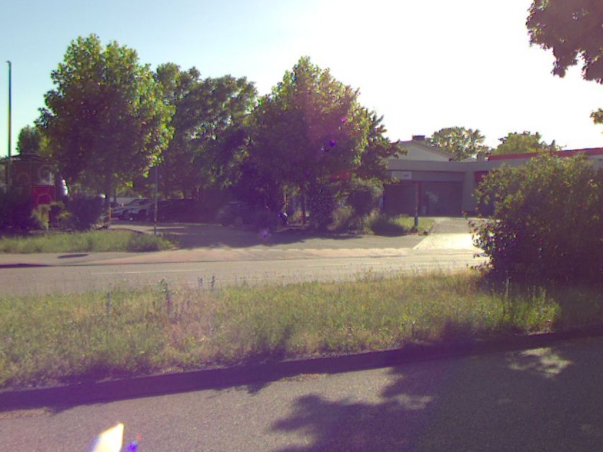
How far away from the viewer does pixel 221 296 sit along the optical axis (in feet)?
30.0

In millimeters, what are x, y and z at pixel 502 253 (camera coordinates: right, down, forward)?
(3088, 392, 11695)

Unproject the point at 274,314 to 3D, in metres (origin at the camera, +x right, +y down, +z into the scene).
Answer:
(-0.27, 0.86, 7.82)

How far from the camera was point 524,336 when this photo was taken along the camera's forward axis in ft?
24.9

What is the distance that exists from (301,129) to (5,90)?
13583 mm

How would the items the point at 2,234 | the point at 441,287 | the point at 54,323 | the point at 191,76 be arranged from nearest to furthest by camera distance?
the point at 54,323 < the point at 441,287 < the point at 2,234 < the point at 191,76

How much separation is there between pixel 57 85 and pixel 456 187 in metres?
40.4

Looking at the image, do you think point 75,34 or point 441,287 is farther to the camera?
point 75,34

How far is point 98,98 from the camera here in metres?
31.9

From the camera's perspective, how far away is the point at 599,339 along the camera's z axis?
26.1 ft

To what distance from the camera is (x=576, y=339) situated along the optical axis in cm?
790

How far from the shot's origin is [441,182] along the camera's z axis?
209 feet

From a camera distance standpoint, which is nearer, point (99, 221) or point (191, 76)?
point (99, 221)

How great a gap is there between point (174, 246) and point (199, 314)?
17.8 m

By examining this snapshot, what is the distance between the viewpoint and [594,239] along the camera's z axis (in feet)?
36.5

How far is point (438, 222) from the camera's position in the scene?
43.8 meters

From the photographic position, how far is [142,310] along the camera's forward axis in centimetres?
766

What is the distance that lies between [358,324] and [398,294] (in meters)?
2.56

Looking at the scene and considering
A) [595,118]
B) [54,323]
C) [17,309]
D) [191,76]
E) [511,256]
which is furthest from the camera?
[191,76]

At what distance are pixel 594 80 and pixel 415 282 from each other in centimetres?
404

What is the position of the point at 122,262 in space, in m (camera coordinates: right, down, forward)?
(-5.11, 0.98, 21.60)

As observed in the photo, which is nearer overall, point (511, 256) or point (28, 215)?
point (511, 256)

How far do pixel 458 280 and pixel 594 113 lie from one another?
197 inches
